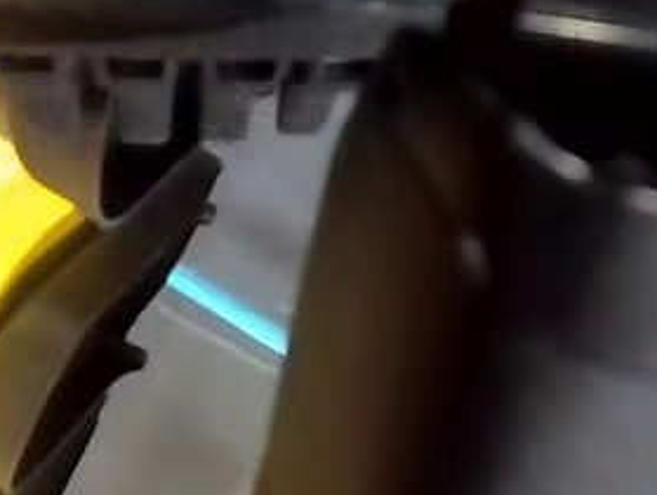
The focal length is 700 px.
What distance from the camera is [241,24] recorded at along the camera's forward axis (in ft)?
0.221

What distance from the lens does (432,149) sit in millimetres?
57

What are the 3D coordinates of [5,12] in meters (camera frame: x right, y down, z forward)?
(-0.032, -0.023, 0.063)

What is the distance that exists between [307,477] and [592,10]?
0.163 feet

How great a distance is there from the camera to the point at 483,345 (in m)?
0.056

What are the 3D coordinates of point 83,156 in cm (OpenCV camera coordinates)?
(-5.4, -2.0, 15.0)

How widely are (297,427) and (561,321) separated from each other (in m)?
0.032

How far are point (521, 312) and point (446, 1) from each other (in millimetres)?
26

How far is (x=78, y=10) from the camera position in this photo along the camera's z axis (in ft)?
0.206

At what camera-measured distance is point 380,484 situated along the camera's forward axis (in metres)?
0.065

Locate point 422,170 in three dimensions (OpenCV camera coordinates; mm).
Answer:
(7, -6, 58)

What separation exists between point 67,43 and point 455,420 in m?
0.052

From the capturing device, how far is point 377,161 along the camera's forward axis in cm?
6.2

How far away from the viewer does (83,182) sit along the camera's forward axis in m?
0.155

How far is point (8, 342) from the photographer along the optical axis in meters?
0.322

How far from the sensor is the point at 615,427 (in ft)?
0.188
